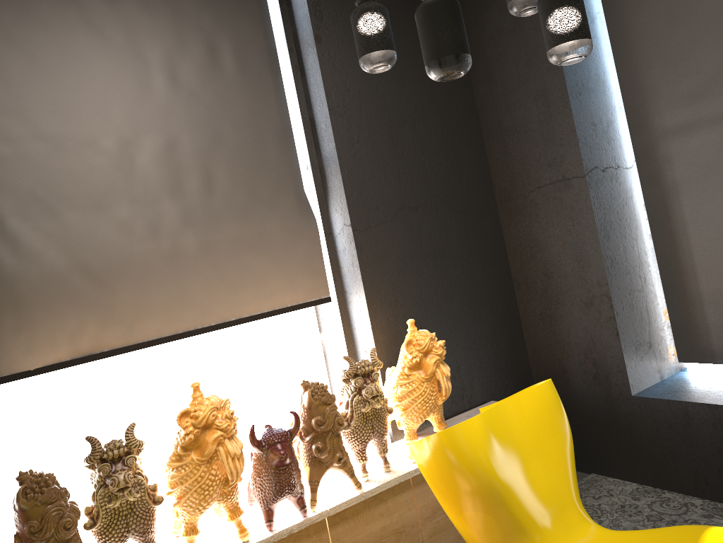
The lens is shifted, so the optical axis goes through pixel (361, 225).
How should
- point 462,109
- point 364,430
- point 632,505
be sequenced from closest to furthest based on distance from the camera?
point 364,430 → point 632,505 → point 462,109

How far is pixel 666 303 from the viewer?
357cm

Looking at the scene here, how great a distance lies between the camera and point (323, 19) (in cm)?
343

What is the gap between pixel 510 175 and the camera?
3.83 m

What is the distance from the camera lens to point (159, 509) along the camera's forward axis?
2.89m

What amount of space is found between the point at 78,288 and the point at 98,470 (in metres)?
0.90

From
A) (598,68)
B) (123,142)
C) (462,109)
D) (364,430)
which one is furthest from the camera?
(462,109)

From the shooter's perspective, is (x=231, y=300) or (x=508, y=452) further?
(x=231, y=300)

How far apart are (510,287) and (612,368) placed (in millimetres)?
773

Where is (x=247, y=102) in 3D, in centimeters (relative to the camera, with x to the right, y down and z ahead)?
(-61, -67, 336)

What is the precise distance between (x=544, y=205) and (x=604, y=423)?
1.28 metres

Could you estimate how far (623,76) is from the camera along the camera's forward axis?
358cm

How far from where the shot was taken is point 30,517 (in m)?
2.01

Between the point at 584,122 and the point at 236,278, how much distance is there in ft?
6.77

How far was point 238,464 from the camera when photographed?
7.72 feet

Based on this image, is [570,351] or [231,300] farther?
[570,351]

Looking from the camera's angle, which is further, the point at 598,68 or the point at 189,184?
the point at 598,68

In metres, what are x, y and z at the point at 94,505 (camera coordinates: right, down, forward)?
(-0.94, 0.98, 2.20)

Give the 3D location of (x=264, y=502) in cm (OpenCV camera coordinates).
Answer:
(-39, 110, 248)

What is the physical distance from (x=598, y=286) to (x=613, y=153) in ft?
2.52

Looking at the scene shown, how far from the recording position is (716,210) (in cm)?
327

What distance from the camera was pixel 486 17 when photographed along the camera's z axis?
3.80 metres

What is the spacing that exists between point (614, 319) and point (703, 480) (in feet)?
2.84
